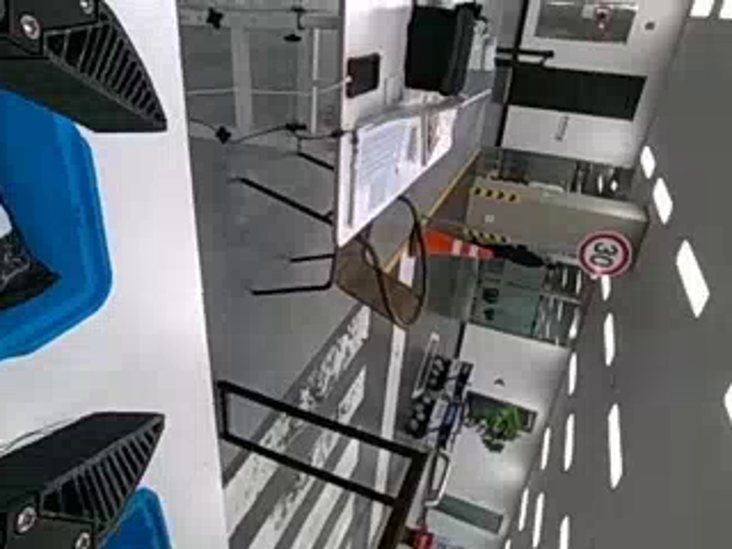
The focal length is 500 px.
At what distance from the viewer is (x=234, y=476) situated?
8.294ft

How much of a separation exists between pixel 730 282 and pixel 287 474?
3811 mm

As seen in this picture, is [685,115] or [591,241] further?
[685,115]

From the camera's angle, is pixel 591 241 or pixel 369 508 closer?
pixel 591 241

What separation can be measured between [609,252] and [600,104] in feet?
17.595

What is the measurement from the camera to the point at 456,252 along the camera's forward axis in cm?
497.9

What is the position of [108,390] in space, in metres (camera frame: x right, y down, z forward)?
(-0.256, 0.115, 0.481)

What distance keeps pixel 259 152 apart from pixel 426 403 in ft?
22.608

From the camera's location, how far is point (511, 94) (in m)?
9.259

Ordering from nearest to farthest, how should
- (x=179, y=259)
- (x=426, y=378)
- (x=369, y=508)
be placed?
(x=179, y=259)
(x=369, y=508)
(x=426, y=378)

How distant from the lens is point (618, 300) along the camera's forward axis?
7893 mm

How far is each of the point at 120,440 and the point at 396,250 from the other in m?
4.589

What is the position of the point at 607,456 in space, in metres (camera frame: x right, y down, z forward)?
(3.004, 2.275, 6.273)

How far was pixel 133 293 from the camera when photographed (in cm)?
48.3

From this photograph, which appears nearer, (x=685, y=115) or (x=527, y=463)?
(x=685, y=115)

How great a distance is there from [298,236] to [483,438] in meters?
7.378

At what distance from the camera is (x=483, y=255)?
516.1 centimetres

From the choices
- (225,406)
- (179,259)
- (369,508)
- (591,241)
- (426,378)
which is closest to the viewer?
(179,259)

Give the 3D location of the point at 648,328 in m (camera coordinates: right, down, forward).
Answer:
(3.358, 0.642, 6.006)

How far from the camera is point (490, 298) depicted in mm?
10991

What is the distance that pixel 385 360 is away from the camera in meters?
5.223

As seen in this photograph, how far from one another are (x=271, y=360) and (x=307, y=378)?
2.064ft

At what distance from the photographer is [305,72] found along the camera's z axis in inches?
85.57
